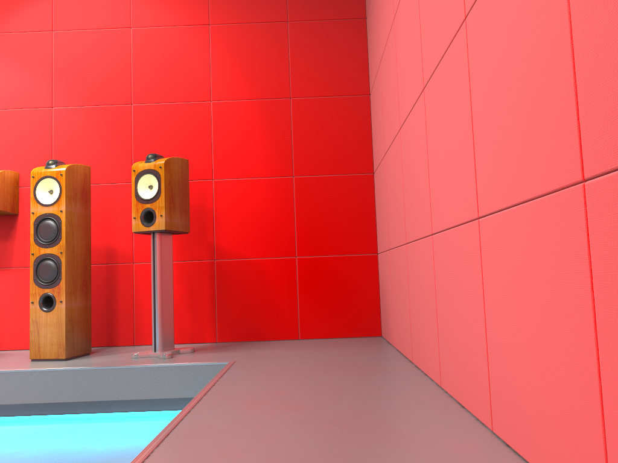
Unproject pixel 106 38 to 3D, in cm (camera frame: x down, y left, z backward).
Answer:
(-123, 129, -340)

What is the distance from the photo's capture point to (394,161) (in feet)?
8.23

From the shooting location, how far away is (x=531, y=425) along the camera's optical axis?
1011 mm

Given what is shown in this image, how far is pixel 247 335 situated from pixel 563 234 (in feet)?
8.49

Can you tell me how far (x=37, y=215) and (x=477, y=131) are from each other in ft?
7.78

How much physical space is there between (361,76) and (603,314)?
112 inches

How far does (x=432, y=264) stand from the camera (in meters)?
1.80

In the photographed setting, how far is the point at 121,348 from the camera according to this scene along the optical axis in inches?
124

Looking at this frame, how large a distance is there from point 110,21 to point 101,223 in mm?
1300

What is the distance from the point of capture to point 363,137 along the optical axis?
3.34 meters

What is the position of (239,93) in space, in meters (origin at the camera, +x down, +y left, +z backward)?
(-0.87, 0.43, -3.37)

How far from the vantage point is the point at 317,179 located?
332cm

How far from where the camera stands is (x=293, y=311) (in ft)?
10.7

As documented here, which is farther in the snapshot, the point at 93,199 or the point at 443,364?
the point at 93,199

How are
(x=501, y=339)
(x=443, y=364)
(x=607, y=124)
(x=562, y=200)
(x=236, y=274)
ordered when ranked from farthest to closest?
(x=236, y=274)
(x=443, y=364)
(x=501, y=339)
(x=562, y=200)
(x=607, y=124)

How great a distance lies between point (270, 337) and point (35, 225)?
1443 mm

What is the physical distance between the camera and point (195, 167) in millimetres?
3329

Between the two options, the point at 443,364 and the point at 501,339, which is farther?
the point at 443,364

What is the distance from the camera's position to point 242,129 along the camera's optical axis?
3.35 m

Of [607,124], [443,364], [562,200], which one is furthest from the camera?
[443,364]

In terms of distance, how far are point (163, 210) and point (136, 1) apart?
1.58 meters

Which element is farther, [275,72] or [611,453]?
[275,72]

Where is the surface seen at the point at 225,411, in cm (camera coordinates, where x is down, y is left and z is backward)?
(52, 24, -154)
